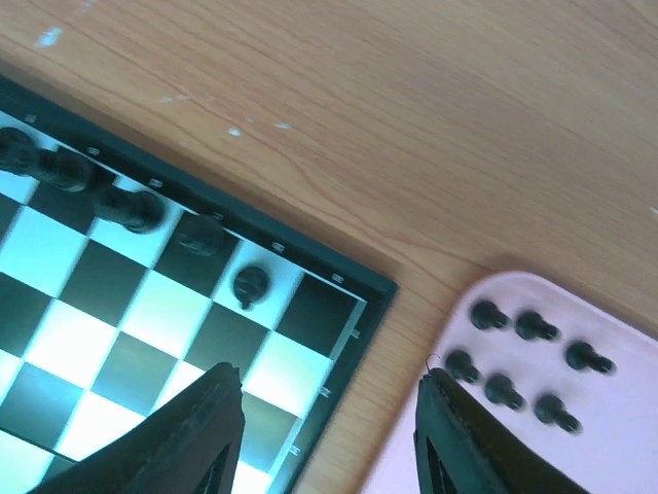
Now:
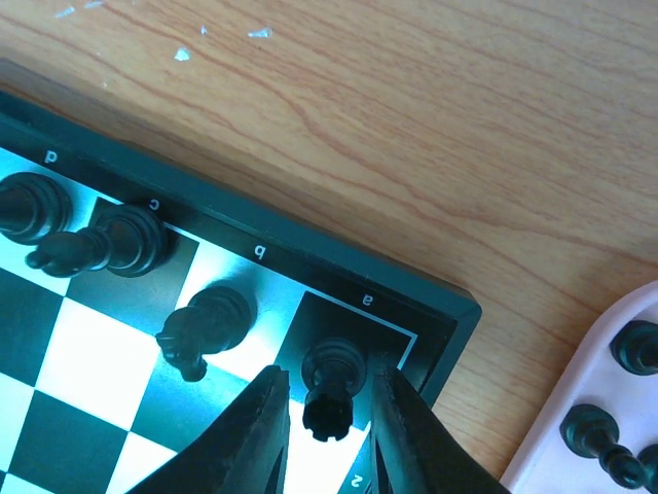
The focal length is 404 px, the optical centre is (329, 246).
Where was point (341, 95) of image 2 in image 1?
[326, 164]
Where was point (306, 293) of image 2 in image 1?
[304, 273]
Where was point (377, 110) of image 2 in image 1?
[346, 175]
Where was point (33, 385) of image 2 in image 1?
[118, 327]
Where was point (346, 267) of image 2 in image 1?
[327, 259]
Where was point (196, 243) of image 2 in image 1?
[241, 241]
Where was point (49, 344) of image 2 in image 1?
[135, 299]
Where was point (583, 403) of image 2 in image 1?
[455, 349]
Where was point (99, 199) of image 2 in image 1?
[184, 211]
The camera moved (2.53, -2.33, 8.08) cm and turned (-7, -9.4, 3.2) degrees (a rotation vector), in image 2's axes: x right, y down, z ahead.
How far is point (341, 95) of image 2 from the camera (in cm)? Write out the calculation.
In image 1: (326, 164)
Lens distortion: small
Corrected for the turn = (326, 164) rotated by (7, 9.4, -3.2) degrees = (388, 108)
Parallax in x = 388 - 341 = 47 px
Pixels from centre = 388 - 329 = 59 px
Depth = (focal length × move right - pixels from centre × move ahead) / parallax = (404 × 2.53 - 59 × 8.08) / 47 = (1022.12 - 476.72) / 47 = 545.4 / 47 = 11.6 cm
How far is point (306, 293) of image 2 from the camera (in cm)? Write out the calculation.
In image 1: (304, 273)
Lens distortion: small
Corrected for the turn = (304, 273) rotated by (7, 9.4, -3.2) degrees = (371, 223)
Parallax in y = 223 - 293 = -70 px
Pixels from centre = 223 - 246 = -23 px
Depth = (focal length × move down - pixels from centre × move ahead) / parallax = (404 × (-2.33) - (-23) × 8.08) / (-70) = (-941.32 - (-185.84)) / (-70) = -755.48 / (-70) = 10.8 cm
